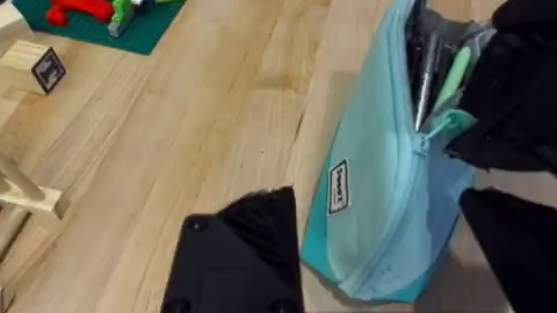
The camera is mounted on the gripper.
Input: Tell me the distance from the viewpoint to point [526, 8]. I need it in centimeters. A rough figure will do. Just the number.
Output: 18
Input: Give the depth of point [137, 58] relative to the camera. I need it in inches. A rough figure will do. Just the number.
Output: 15
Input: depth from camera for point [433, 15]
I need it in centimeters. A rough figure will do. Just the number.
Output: 34
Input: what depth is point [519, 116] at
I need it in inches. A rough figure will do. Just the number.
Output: 6
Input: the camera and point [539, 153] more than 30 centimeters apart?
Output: No
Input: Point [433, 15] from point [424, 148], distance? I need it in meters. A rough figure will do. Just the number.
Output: 0.18
